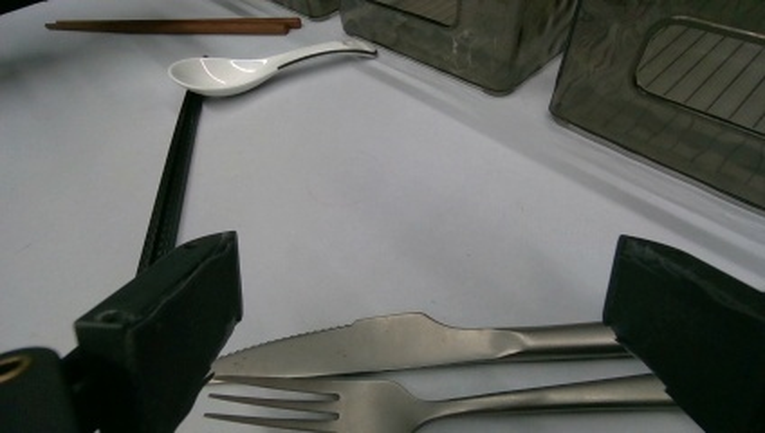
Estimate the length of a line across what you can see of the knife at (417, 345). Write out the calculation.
True span: about 1.9 cm
Edges: (416, 312), (419, 366)
Span in the image = sqrt((419 - 416)^2 + (366 - 312)^2) = 54 px
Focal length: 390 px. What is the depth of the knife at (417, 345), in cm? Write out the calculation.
Distance = focal length * true span / span in the image = 390 * 1.9 / 54 = 13.7 cm
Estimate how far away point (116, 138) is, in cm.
24.9
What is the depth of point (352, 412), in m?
0.127
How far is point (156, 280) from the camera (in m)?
0.066
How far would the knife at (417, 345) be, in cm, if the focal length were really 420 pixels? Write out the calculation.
Distance = focal length * true span / span in the image = 420 * 1.9 / 54 = 14.8 cm
